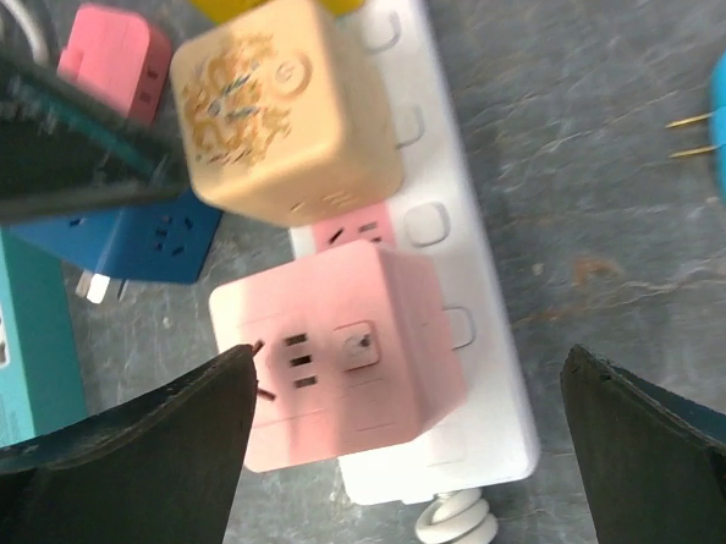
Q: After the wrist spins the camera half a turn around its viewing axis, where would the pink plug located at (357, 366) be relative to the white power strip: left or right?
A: right
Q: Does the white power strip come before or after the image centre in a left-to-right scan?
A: after
